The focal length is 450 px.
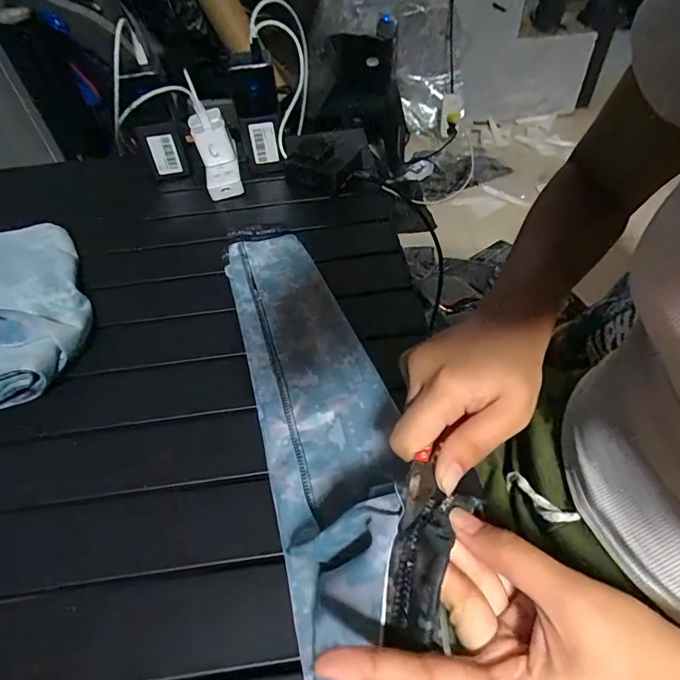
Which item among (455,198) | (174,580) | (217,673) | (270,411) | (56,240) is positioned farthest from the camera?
(455,198)

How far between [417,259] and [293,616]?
36.90 inches

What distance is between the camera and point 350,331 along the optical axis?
1.318 feet

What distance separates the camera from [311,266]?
0.456 m

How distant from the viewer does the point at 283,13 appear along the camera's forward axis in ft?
1.597

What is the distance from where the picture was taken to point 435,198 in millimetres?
1263

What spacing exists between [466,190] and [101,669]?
4.256ft

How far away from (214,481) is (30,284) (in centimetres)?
30.5

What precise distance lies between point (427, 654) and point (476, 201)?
4.115 feet

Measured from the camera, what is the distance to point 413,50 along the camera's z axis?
131.2cm

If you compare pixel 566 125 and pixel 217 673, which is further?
pixel 566 125

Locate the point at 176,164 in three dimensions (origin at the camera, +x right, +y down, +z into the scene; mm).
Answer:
(-213, -229, 582)

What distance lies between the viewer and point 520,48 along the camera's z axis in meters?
1.391

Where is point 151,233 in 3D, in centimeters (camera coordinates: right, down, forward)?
(-22.7, -12.8, 53.8)

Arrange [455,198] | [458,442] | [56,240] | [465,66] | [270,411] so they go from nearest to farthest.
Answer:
1. [458,442]
2. [270,411]
3. [56,240]
4. [455,198]
5. [465,66]

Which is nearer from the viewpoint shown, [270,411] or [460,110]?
[270,411]

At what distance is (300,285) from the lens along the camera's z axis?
0.448 metres

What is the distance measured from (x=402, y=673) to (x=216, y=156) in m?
0.564

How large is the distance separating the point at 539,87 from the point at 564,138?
0.628ft

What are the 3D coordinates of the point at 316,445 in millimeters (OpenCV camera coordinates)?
(-18, 80, 339)

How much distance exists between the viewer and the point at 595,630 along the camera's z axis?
0.169m

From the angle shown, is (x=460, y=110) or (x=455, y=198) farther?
(x=460, y=110)

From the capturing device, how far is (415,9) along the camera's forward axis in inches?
48.54
